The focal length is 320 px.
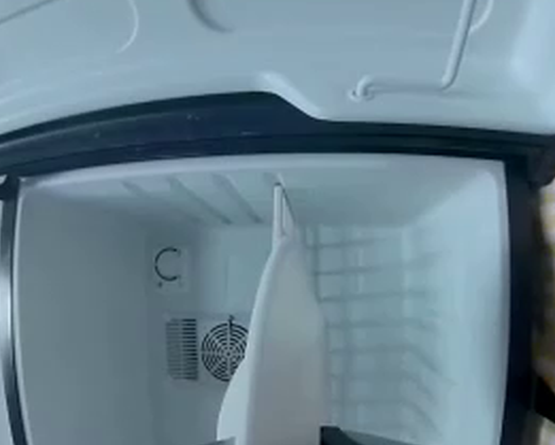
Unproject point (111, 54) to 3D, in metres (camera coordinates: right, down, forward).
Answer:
(-0.092, -0.095, 0.166)

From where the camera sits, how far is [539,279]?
8.28 inches

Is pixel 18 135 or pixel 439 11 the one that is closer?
pixel 439 11

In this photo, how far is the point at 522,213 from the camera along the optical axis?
204mm

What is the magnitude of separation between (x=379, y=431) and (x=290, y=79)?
1.400 feet

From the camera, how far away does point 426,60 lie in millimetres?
147

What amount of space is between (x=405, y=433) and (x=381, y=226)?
28.3cm

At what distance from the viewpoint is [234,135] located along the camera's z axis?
0.629ft

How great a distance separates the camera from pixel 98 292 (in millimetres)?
349

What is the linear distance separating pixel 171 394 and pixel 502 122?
481 millimetres

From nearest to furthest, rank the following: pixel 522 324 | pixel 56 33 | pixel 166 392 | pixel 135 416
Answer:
pixel 56 33 → pixel 522 324 → pixel 135 416 → pixel 166 392

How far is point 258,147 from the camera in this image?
217 mm

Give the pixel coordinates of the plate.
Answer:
[266, 414]

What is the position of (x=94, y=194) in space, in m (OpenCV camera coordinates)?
(-0.169, -0.029, 0.283)

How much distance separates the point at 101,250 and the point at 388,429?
0.432m

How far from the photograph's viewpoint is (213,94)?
6.89 inches

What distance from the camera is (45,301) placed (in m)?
0.274

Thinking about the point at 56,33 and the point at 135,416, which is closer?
the point at 56,33
